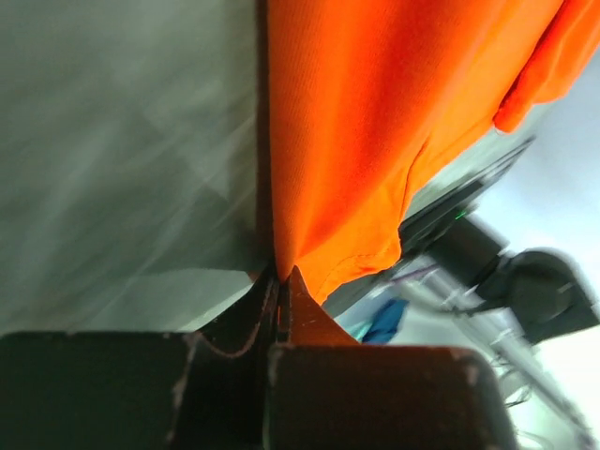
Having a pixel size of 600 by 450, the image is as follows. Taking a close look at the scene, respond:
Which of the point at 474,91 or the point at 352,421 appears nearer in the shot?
the point at 352,421

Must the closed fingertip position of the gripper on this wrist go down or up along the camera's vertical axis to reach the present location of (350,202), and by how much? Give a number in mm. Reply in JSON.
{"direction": "up", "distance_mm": 27}

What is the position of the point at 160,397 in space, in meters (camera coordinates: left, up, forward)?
(0.012, -0.014, 0.031)

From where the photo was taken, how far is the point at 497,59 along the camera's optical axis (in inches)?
6.69

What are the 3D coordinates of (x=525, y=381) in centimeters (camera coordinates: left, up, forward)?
(-37.0, -25.1, 59.3)

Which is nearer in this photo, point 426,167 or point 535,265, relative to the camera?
point 426,167

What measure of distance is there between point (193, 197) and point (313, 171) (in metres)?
0.036

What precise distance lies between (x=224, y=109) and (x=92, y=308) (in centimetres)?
5.8

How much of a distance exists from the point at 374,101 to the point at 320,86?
0.028m

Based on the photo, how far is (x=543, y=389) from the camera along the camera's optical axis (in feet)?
1.916

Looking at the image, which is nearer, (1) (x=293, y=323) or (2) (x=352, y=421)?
(2) (x=352, y=421)

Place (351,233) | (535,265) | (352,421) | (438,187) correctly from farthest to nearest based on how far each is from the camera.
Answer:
1. (535,265)
2. (438,187)
3. (351,233)
4. (352,421)

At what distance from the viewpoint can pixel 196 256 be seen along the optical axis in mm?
105

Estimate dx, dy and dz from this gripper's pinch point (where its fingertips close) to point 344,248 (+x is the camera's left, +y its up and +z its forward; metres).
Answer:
(-0.029, 0.007, 0.032)

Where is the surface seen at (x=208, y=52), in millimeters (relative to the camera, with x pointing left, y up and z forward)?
(15, 30, 62)

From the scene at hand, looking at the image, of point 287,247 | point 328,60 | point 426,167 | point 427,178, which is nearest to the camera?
point 328,60

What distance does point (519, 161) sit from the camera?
561 millimetres

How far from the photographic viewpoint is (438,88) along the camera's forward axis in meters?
0.105

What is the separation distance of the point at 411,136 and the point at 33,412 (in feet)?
0.372

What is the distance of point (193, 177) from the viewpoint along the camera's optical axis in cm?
8.2

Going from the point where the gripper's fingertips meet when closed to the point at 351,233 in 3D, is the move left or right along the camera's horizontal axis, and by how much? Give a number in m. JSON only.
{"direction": "right", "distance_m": 0.031}

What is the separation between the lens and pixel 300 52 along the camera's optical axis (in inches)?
2.74

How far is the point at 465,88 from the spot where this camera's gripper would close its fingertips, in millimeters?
118

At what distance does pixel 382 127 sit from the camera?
11.1 cm

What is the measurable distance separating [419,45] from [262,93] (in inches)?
1.78

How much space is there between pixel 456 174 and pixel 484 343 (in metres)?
0.425

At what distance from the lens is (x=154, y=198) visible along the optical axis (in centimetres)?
7.7
